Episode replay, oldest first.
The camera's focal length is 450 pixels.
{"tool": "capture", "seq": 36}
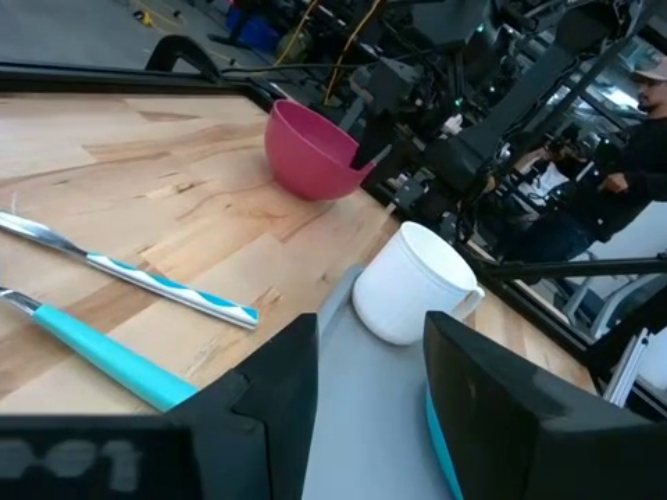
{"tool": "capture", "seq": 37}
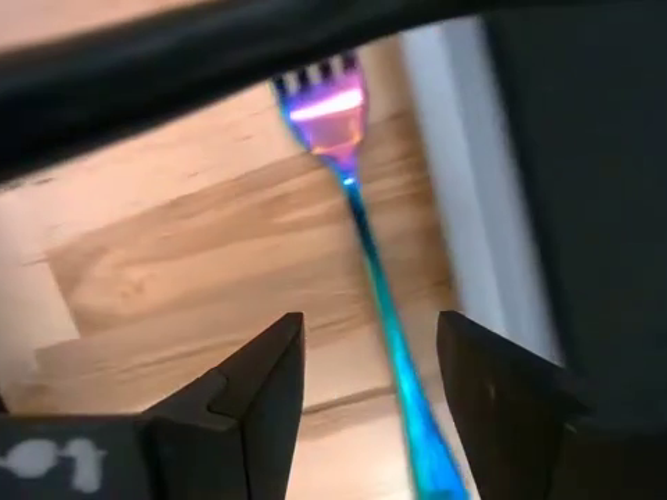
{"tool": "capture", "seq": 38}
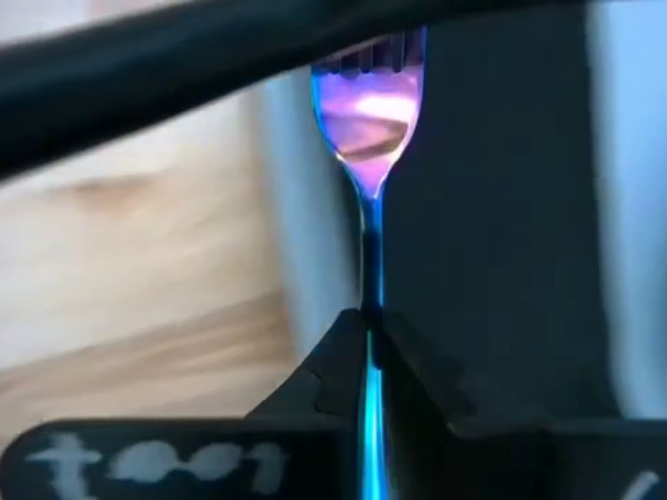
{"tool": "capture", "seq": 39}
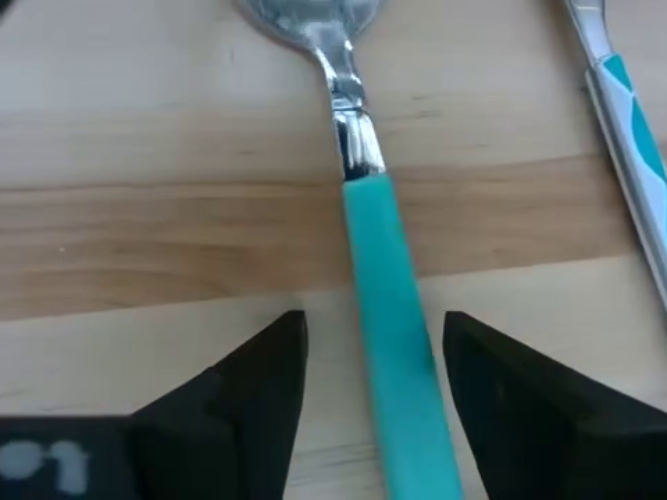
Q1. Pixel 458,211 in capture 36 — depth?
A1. Roughly 73.8 cm.

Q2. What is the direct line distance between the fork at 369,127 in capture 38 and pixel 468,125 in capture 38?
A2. Roughly 8.3 cm.

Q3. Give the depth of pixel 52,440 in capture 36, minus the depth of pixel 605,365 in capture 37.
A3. -11.3 cm.

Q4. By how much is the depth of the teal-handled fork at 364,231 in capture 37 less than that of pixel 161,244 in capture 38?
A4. 2.9 cm.

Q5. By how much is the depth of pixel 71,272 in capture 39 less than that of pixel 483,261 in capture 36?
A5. 65.7 cm.

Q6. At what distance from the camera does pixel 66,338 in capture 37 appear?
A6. Roughly 15.0 cm.

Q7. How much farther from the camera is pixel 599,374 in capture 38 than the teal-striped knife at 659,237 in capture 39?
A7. 10.4 cm.

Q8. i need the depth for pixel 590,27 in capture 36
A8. Roughly 59.7 cm.

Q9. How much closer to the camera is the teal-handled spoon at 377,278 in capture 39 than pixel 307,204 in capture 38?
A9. 6.8 cm.

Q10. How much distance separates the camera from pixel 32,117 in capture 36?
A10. Roughly 36.7 cm.

